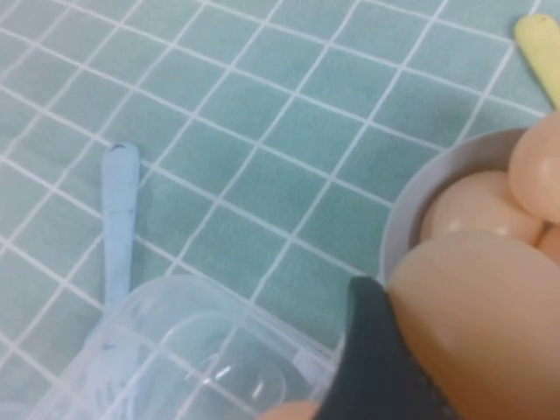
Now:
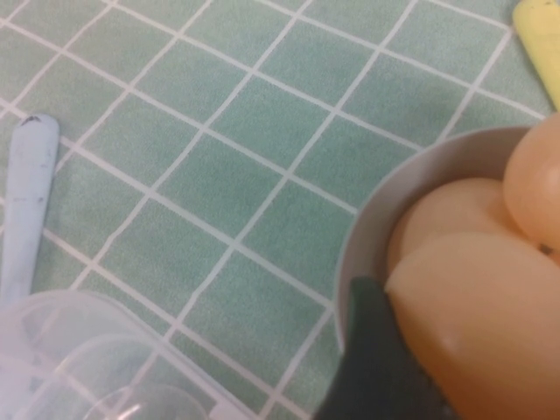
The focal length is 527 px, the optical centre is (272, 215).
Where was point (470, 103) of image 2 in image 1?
[482, 108]
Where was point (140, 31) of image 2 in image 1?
[197, 66]
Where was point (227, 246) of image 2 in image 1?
[285, 240]
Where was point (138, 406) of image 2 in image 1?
[229, 367]
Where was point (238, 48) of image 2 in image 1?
[281, 75]
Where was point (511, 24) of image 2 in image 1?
[513, 38]
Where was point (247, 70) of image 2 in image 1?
[290, 93]
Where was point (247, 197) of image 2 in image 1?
[299, 199]
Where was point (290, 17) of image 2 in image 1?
[323, 46]
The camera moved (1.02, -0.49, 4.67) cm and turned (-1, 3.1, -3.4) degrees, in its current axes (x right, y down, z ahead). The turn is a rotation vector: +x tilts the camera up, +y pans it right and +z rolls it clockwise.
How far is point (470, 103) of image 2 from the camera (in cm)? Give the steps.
Match in image 1: (482, 108)
Lens distortion: small
Without the rotation = (482, 108) rotated by (1, -3.1, 3.4) degrees = (456, 112)
Disparity in x = 456 - 470 = -14 px
Pixels from centre = 456 - 272 = 184 px
Depth = (focal length × move right - pixels from centre × move ahead) / disparity = (527 × 1.02 - 184 × 4.67) / (-14) = (537.54 - 859.28) / (-14) = -321.74 / (-14) = 23.0 cm
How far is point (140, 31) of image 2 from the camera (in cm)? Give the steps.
Match in image 1: (197, 66)
Lens distortion: small
Without the rotation = (197, 66) rotated by (1, -3.1, 3.4) degrees = (177, 50)
Disparity in x = 177 - 140 = 37 px
Pixels from centre = 177 - 272 = -95 px
Depth = (focal length × move right - pixels from centre × move ahead) / disparity = (527 × 1.02 - (-95) × 4.67) / 37 = (537.54 - (-443.65)) / 37 = 981.19 / 37 = 26.5 cm
